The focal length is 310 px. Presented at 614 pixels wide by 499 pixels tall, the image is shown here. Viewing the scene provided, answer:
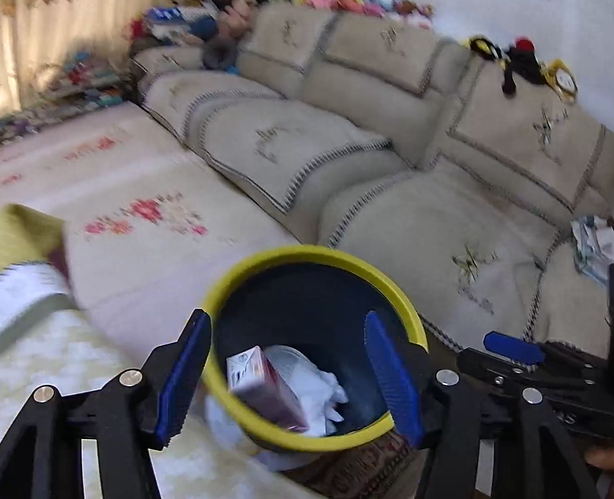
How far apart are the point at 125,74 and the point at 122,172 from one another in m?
1.266

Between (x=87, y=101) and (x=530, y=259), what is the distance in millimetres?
2695

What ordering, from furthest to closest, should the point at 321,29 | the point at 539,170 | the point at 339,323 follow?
the point at 321,29 > the point at 539,170 > the point at 339,323

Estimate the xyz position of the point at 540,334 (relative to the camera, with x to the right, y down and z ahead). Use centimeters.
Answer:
(58.3, 21.2, 59.6)

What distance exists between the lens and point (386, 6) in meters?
1.220

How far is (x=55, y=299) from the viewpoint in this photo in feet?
0.661

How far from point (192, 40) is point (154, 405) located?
223.2 centimetres

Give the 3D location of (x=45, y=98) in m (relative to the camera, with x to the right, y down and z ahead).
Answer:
(-1.922, -1.117, 1.504)

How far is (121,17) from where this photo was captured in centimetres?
164.9

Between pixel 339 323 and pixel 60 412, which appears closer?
pixel 60 412

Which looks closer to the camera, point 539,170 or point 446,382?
point 446,382

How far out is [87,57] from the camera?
168.6cm

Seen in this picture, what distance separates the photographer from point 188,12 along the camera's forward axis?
61.53 inches

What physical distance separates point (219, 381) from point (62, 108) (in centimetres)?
239.3

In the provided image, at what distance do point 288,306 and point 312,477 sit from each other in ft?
2.112

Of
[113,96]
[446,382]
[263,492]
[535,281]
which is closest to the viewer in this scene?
[446,382]

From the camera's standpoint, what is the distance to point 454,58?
1045 millimetres

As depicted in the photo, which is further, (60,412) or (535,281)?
(535,281)

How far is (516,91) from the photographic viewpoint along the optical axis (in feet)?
2.925

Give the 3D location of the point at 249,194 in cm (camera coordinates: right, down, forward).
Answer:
(-22.1, -21.3, 119.3)

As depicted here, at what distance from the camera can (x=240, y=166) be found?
3.694 ft

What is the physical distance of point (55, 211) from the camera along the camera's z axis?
97.4cm

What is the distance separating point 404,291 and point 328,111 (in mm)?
1022
